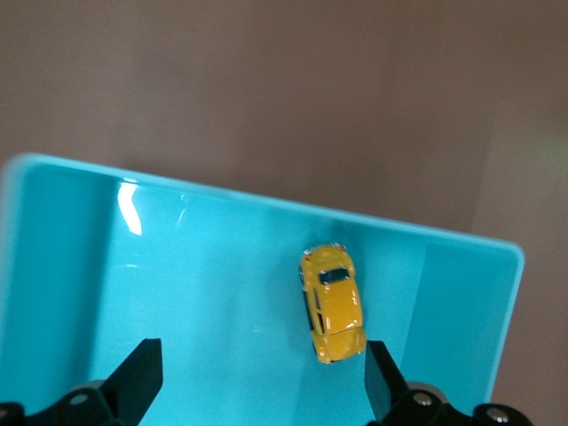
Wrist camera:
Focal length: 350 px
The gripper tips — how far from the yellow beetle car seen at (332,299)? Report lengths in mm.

110

